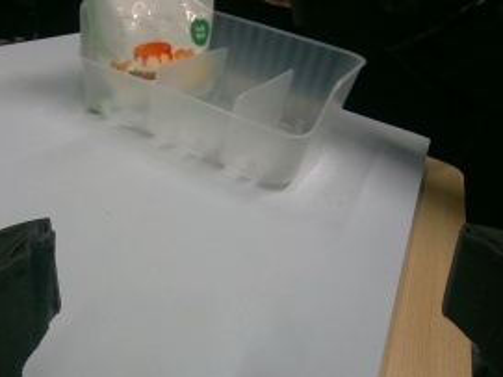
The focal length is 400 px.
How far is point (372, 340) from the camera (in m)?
0.222
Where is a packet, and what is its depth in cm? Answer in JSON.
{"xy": [149, 32], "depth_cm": 37.0}
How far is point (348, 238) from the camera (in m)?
0.296
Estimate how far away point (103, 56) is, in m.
0.365
